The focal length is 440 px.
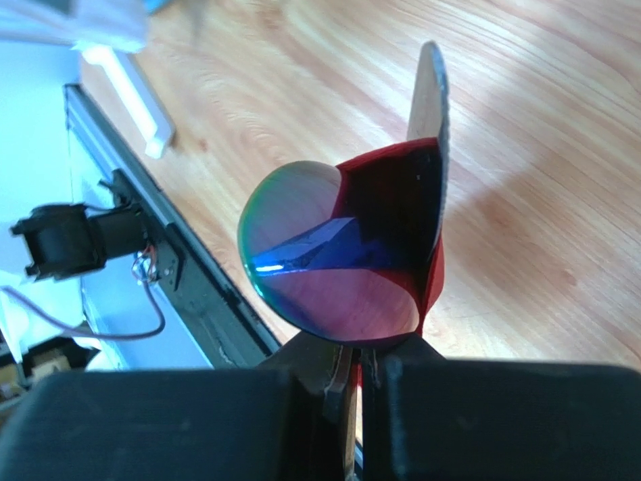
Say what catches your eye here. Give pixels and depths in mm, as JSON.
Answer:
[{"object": "shiny spoon bowl", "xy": [328, 266], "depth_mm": 89}, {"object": "napkin", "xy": [394, 200], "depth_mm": 95}]

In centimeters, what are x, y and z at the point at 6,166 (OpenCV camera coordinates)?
(-53.4, -12.6, 79.0)

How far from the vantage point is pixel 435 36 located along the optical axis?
240 millimetres

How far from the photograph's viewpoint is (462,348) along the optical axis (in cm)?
28.2

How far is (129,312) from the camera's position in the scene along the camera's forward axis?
0.821 meters

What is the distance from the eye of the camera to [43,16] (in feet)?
1.167

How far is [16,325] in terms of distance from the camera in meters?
0.954

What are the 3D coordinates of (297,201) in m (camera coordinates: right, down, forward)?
(-0.005, -0.008, 0.094)

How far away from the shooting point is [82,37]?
1.245 feet

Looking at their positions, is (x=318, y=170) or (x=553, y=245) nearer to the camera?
(x=318, y=170)

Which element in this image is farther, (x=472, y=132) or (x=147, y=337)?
(x=147, y=337)

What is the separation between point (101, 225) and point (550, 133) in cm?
53.9

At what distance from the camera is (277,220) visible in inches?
3.60

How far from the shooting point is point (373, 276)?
9.0 cm

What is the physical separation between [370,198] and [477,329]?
0.206 meters

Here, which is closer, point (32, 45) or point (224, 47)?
point (224, 47)

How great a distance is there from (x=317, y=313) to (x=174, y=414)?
5.6 cm

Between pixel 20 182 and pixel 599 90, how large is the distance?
0.918 meters
